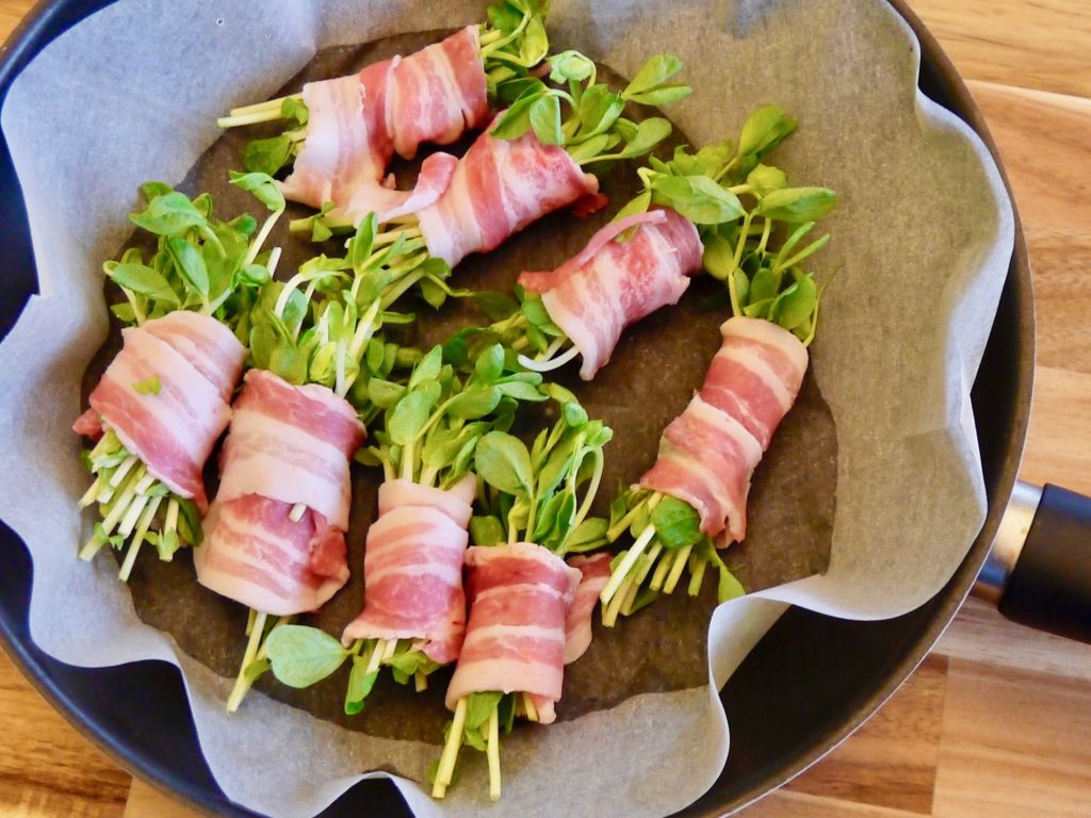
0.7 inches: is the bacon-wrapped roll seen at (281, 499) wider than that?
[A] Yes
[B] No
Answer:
[A] Yes
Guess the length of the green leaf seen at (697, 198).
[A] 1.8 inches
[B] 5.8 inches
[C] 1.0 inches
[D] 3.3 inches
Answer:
[C] 1.0 inches
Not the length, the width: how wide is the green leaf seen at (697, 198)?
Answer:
0.5 inches
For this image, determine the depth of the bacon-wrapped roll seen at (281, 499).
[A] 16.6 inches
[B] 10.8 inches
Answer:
[A] 16.6 inches
